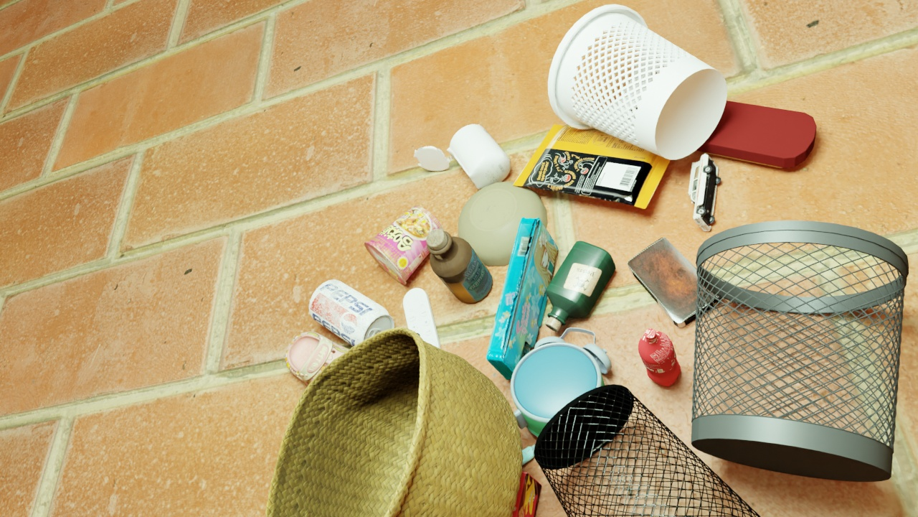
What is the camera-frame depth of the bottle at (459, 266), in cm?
99.4
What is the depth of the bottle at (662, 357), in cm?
81.8
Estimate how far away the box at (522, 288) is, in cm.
95.6
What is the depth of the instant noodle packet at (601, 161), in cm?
104.9
